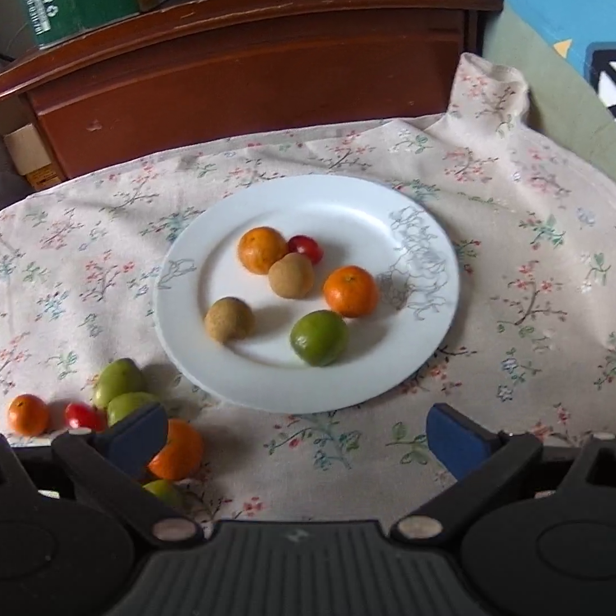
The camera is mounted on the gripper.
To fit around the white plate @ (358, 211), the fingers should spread 20.3 centimeters.
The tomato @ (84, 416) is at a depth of 22.6 centimeters.
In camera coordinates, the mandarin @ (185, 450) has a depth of 20.0 centimeters.
